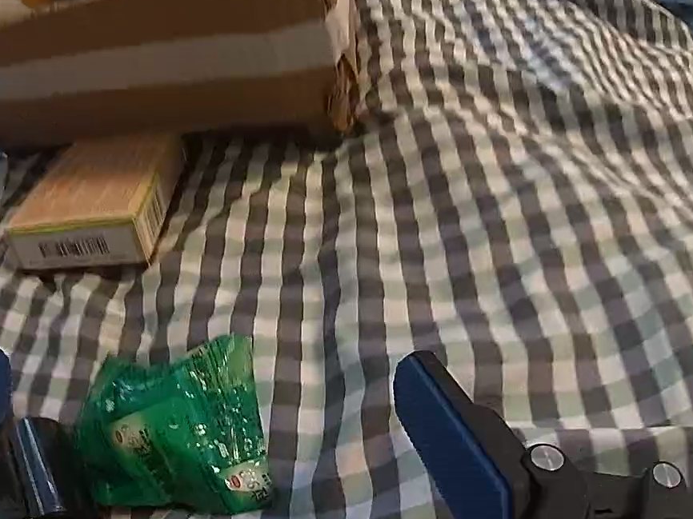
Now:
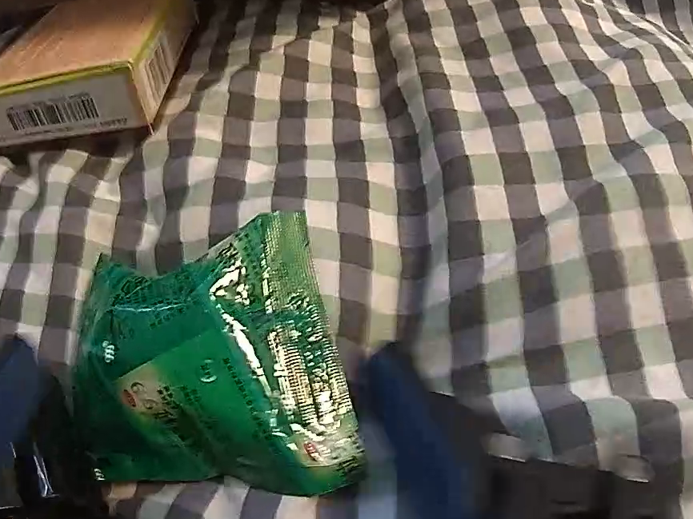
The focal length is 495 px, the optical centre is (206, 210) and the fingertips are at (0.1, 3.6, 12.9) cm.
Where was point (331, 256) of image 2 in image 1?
[270, 354]
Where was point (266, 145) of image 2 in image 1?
[232, 276]
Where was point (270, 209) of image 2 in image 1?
[229, 327]
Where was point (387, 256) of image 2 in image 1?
[312, 350]
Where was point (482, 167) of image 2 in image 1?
[392, 288]
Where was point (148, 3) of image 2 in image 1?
[147, 159]
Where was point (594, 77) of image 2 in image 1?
[492, 212]
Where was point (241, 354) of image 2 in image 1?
[197, 412]
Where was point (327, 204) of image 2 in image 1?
[271, 320]
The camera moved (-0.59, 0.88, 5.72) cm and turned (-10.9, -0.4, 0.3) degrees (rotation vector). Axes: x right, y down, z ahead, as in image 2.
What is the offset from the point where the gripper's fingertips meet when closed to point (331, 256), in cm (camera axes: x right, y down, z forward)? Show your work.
Same point in image 1: (270, 354)
Lens distortion: small
With the camera's turn undone = (270, 354) rotated by (10.9, 0.4, -0.3) degrees = (272, 256)
Parallax in x = 272 - 331 = -59 px
Pixels from centre = 272 - 206 = 66 px
Depth = (focal length · move right - pixels from centre · move ahead) / parallax = (495 · (-0.59) - 66 · 5.72) / (-59) = (-292.05 - 377.52) / (-59) = -669.57 / (-59) = 11.3 cm
Right of the camera = (x - centre x) · depth / focal length = (331 - 206) · 11.3 / 495 = 2.9 cm
Down from the camera = (y - centre y) · depth / focal length = (256 - 210) · 11.3 / 495 = 1.1 cm
From the fingertips = (right, down, depth) - fingertips = (2.9, 1.1, 11.3) - (0.1, 3.6, 12.9) = (2.8, -2.5, -1.6) cm
Between the fingers? no
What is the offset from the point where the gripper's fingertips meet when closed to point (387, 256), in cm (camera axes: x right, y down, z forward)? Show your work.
Same point in image 1: (312, 350)
Lens distortion: small
With the camera's turn undone = (312, 350) rotated by (10.9, 0.4, -0.3) degrees = (312, 252)
Parallax in x = 312 - 387 = -75 px
Pixels from centre = 312 - 206 = 106 px
Depth = (focal length · move right - pixels from centre · move ahead) / parallax = (495 · (-0.59) - 106 · 5.72) / (-75) = (-292.05 - 606.32) / (-75) = -898.37 / (-75) = 12.0 cm
Right of the camera ≈ 4.6 cm
Down from the camera ≈ 1.2 cm
From the fingertips = (right, down, depth) - fingertips = (4.6, 1.2, 12.0) - (0.1, 3.6, 12.9) = (4.5, -2.4, -0.9) cm
Between the fingers? no
